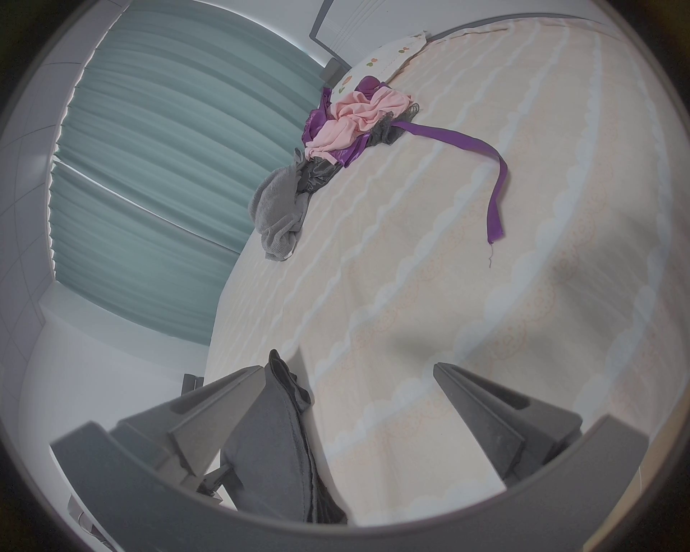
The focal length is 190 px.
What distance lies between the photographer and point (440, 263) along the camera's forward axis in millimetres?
134

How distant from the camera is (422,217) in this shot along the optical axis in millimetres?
163

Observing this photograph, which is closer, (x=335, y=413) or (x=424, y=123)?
(x=335, y=413)

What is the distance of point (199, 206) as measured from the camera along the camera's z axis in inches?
49.37

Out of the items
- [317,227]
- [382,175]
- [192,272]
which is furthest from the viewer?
[192,272]

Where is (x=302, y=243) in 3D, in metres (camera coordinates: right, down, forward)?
(-0.085, -0.066, 0.363)

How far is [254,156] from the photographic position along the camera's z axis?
120.0 centimetres

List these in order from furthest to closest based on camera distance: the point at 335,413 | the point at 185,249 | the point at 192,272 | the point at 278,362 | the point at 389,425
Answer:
the point at 192,272
the point at 185,249
the point at 278,362
the point at 335,413
the point at 389,425

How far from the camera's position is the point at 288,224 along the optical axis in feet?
1.279

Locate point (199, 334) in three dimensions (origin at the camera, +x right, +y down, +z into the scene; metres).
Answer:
(-1.940, 0.769, 2.038)

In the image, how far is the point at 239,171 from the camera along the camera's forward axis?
1.227 meters

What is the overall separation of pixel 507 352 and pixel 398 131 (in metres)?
0.323

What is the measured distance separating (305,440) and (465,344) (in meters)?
0.178

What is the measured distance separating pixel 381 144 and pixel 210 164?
1.508m

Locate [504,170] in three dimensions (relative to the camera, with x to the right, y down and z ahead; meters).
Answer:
(0.128, -0.085, 0.108)

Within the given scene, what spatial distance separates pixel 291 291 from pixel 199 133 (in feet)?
5.184

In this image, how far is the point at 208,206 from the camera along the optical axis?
1286 millimetres

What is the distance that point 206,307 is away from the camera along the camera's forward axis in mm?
1864

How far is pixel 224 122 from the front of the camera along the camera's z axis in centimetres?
95.5

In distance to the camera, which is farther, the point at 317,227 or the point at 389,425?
the point at 317,227

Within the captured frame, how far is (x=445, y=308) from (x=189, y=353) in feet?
9.681

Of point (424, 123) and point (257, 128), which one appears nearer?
point (424, 123)

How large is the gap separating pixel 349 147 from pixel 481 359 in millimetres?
416
